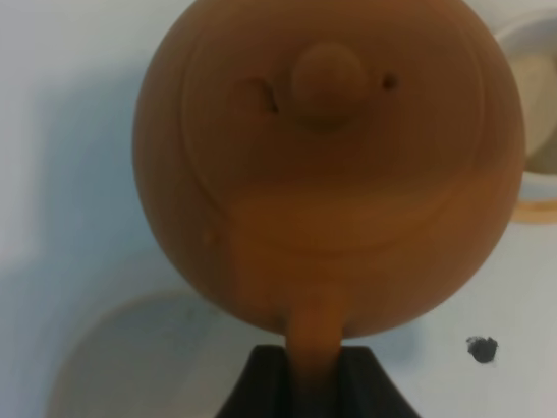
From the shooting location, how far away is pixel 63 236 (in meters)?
0.261

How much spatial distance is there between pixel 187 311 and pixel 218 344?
0.018m

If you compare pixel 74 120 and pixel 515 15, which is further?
pixel 74 120

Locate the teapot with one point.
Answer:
(326, 153)

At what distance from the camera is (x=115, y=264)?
255mm

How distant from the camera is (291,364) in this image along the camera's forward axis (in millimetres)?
104

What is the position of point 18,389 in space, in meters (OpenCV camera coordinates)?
(-0.106, 0.074, 0.259)

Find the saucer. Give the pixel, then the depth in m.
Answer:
(132,382), 0.243 m

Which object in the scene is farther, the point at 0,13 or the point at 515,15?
the point at 0,13

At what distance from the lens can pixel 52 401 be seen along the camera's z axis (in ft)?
0.812

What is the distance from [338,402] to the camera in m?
0.104

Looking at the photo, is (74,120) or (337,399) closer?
(337,399)

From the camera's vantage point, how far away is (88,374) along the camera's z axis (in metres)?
0.246

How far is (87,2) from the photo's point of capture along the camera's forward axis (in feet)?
0.877

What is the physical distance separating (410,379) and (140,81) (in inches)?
6.29

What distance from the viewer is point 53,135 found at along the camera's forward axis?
266 millimetres

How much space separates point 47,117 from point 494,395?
209 mm

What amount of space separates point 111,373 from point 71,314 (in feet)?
0.101

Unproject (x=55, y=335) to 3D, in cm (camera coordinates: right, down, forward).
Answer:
(-9.1, 5.2, 25.7)
